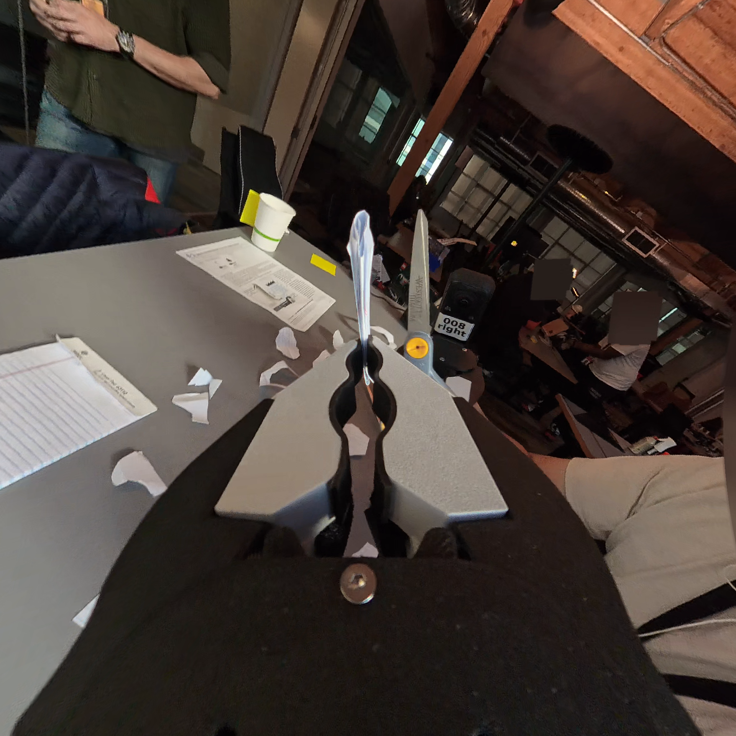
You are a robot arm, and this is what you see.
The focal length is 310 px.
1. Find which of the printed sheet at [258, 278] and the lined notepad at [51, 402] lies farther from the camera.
printed sheet
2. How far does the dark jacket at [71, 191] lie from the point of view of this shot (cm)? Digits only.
68.0
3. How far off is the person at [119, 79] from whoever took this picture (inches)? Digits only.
37.3
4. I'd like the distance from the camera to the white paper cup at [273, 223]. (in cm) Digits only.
73.7
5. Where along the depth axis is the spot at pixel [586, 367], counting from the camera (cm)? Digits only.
349.1
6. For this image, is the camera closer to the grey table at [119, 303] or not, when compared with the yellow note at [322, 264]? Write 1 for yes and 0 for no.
1
